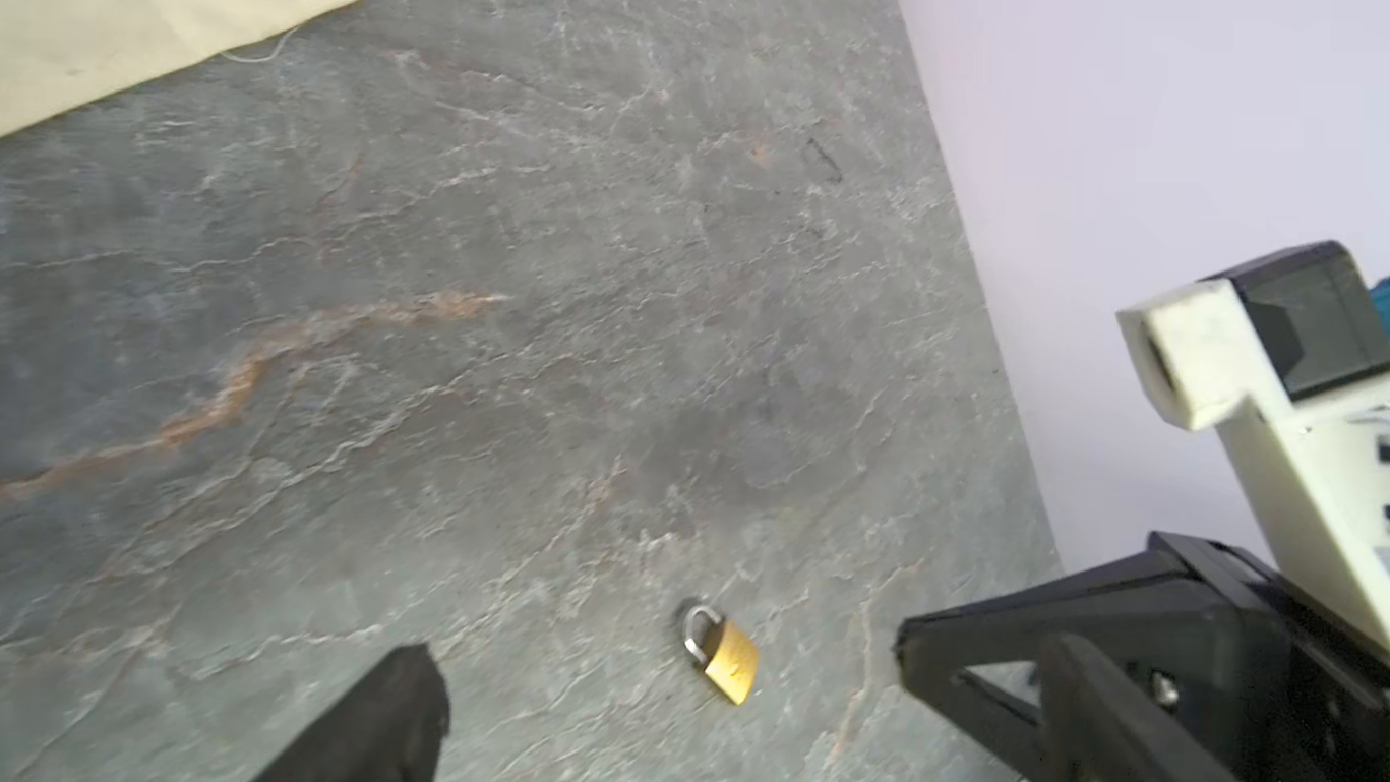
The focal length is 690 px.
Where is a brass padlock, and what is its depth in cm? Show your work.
Location: (729, 666)
Edges: (684, 615), (753, 683)
Size in pixels = √((753 − 684)² + (683 − 615)²) = 97 px
True size ≈ 4.2 cm
Depth = focal length × true size ÷ size in pixels = 690 × 4.2 ÷ 97 = 29.9 cm
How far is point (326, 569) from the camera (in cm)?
21.3
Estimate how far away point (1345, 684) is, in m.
0.14
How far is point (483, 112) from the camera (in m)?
0.31
